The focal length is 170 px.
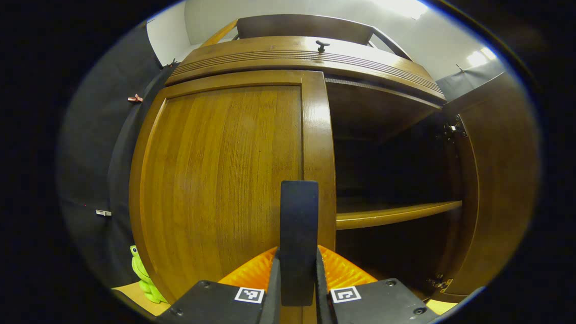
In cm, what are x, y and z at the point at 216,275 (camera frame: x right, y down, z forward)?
(-8.5, 14.4, 12.8)

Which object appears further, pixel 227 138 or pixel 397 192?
pixel 397 192

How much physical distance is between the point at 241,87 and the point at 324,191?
184 mm

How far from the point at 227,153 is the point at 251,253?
12.4cm

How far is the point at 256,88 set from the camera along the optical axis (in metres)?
0.193

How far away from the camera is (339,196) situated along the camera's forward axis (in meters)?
0.519

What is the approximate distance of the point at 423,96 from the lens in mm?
217

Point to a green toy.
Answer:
[142, 276]

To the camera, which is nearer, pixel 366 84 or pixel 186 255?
pixel 186 255

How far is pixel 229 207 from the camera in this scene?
15.4cm

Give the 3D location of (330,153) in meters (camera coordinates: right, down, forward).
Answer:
(0.044, -0.010, 0.166)

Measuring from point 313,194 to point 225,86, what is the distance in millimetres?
199

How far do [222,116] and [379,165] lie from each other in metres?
0.547

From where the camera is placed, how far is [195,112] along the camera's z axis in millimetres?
185

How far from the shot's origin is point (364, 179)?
53.0 centimetres

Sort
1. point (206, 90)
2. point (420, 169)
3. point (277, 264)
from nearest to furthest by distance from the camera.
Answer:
point (277, 264) → point (206, 90) → point (420, 169)

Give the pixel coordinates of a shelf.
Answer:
[398, 213]

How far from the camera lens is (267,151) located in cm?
17.1

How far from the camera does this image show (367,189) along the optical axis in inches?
20.44
